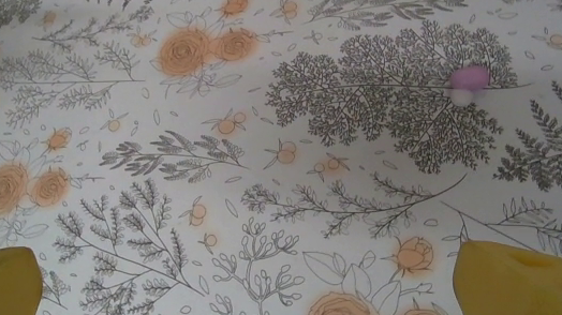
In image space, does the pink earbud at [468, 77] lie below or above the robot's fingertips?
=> above
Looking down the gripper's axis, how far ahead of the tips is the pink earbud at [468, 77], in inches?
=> 6
